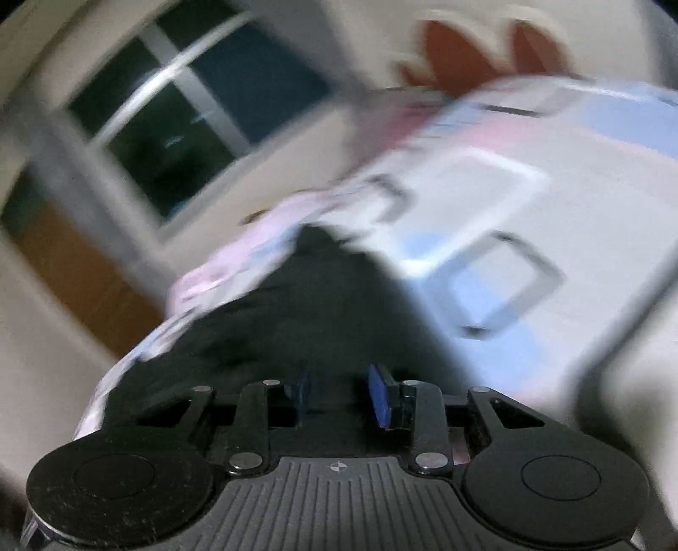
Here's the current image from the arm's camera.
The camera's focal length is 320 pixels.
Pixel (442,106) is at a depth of 1.293 metres.
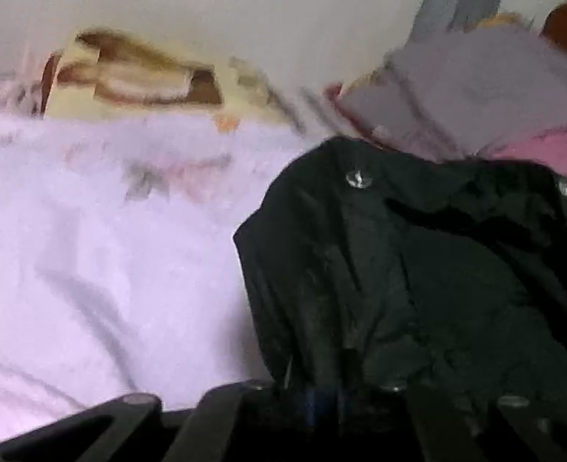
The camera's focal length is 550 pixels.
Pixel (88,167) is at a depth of 0.449 metres.
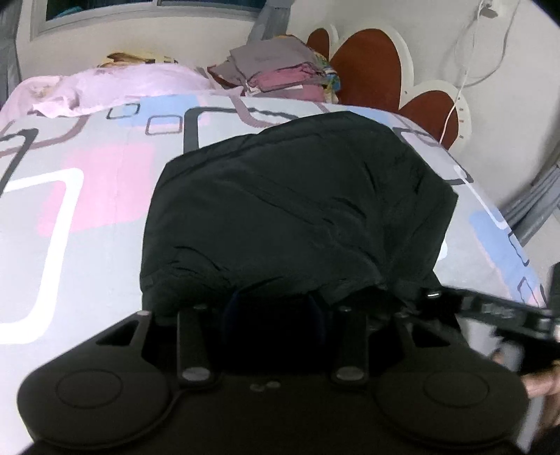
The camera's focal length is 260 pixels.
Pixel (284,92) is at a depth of 1.177 metres.
